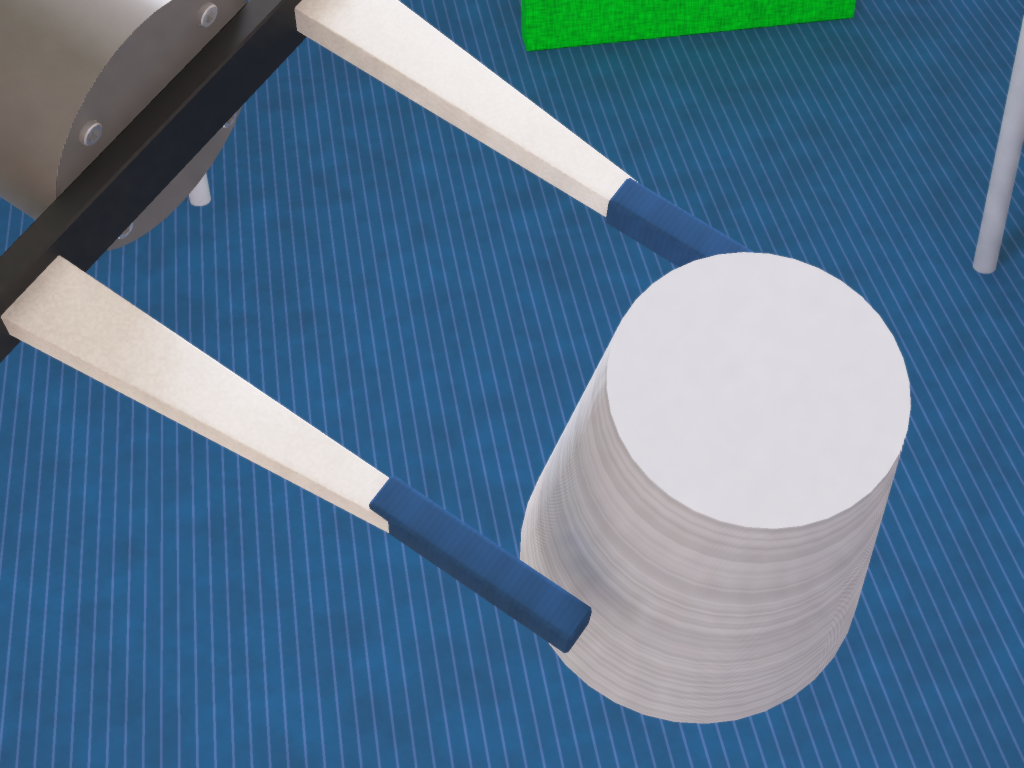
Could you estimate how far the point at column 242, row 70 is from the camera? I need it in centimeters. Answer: 33.6 cm
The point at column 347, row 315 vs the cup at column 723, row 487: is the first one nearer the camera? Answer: no
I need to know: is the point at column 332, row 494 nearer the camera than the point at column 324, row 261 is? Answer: yes
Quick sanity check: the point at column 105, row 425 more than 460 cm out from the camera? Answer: no
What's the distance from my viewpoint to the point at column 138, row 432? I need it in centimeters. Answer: 189.5 cm
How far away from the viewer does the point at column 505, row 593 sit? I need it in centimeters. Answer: 28.8 cm
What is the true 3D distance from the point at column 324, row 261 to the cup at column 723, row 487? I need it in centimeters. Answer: 189.3 cm
